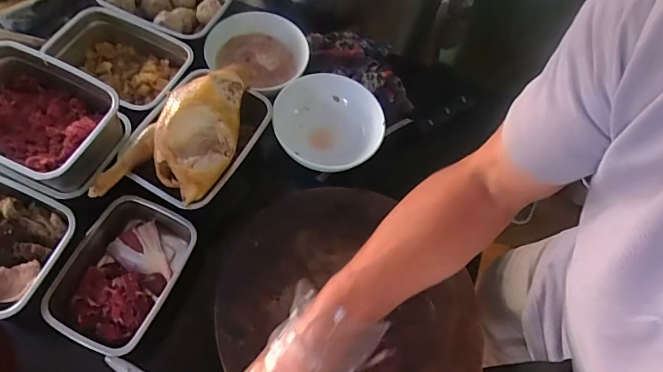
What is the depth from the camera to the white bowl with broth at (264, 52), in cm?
72.7
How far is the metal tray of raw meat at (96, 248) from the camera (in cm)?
56.6
